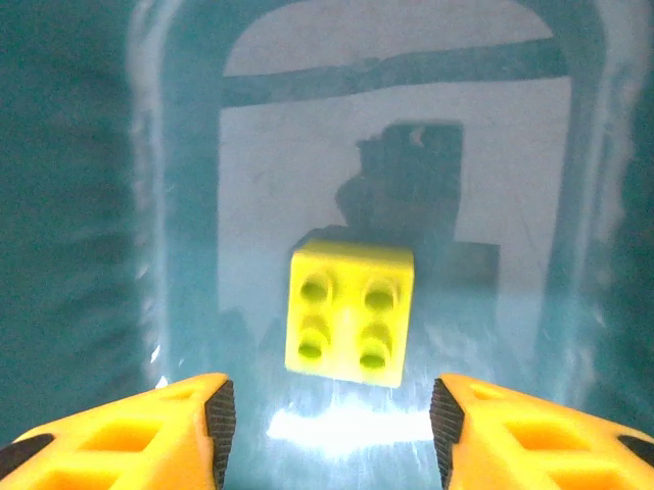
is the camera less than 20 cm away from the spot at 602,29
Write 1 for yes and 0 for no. 1
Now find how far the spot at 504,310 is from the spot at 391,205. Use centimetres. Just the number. 4.4
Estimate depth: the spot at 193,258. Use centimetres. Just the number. 12.9
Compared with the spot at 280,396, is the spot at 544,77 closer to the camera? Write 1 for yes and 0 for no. 1
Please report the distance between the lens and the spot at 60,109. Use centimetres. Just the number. 10.0
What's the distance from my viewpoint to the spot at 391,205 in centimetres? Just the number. 11.5
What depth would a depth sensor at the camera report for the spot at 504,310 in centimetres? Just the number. 11.4
